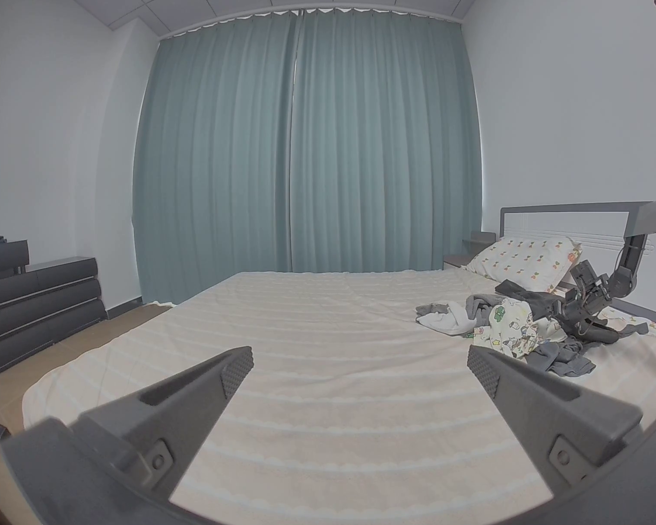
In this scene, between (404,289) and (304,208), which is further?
(304,208)

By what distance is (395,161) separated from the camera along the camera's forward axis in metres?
1.62

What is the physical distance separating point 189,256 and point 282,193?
1048 millimetres

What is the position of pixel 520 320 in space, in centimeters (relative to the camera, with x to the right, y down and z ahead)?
(57.0, 19.1, 51.8)

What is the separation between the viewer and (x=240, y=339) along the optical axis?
691 millimetres

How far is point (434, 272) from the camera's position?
1401mm

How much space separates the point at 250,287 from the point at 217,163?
119.8cm

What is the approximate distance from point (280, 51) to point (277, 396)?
241.7 centimetres

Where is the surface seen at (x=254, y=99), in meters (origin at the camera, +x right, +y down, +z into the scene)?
(-0.674, -1.360, 1.590)

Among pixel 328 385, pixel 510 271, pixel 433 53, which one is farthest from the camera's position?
pixel 433 53

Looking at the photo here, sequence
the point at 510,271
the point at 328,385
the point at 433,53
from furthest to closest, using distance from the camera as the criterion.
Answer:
the point at 433,53 → the point at 510,271 → the point at 328,385

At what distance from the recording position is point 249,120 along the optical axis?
162.8 centimetres

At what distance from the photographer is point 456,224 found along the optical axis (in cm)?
174.9

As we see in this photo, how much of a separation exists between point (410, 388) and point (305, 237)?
1.47 metres

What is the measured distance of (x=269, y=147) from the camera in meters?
1.66

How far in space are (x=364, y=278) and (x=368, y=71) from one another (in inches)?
68.28

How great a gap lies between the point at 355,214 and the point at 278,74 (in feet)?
4.63

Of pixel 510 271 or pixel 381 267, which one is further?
pixel 381 267

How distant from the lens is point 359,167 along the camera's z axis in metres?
1.65

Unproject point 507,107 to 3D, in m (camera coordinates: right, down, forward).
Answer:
(1.309, -1.136, 1.086)

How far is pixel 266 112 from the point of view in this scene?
1605 millimetres

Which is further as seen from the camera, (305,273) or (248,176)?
(248,176)

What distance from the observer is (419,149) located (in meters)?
1.59
